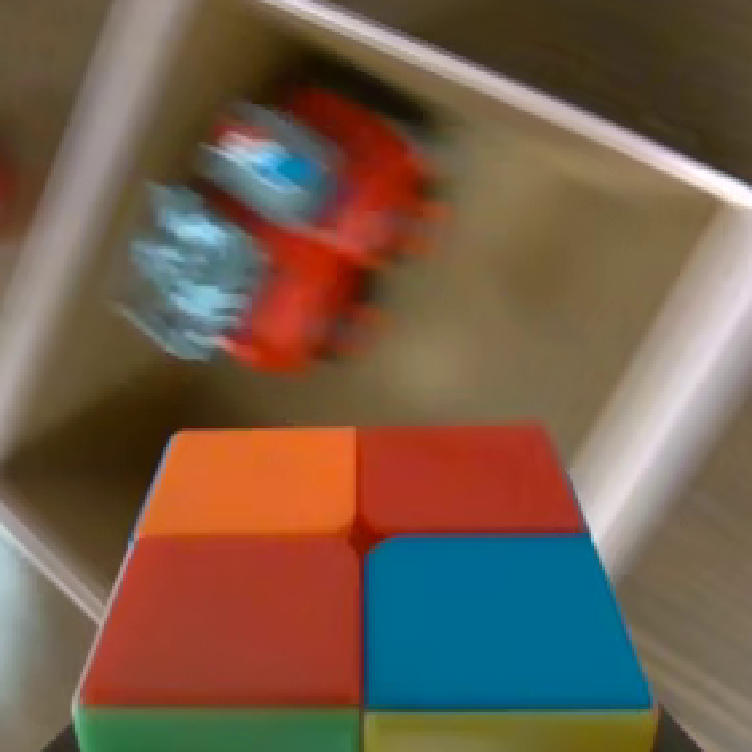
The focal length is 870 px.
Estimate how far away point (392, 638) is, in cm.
7.7
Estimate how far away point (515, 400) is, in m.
0.307
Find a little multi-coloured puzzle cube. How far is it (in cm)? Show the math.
Location: (365, 675)
Edges: (86, 671), (640, 671)
Span in pixels = 640 − 86 = 554 px
Actual span ≈ 4.7 cm
Depth = focal length × actual span / span in pixels = 870 × 4.7 / 554 = 7.4 cm
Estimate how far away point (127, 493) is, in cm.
34.1
